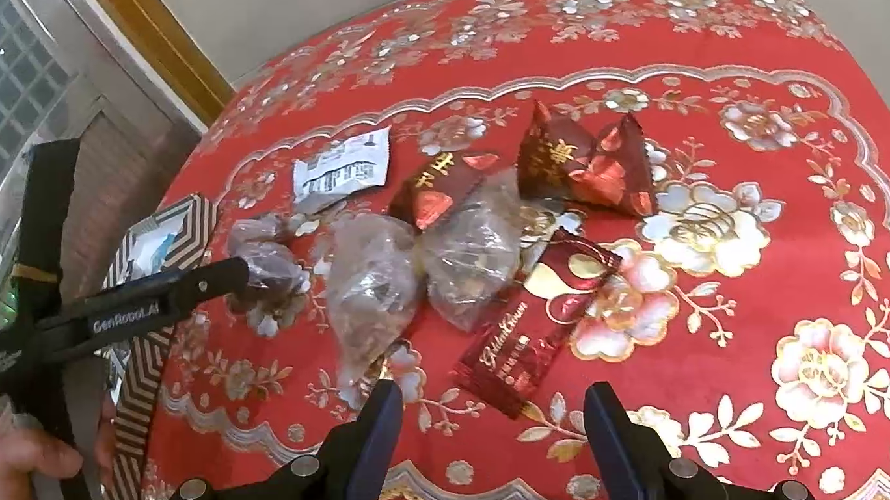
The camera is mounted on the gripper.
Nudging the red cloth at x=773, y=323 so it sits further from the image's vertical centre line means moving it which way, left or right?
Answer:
Right.
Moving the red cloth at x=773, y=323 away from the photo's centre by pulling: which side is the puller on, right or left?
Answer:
Right.
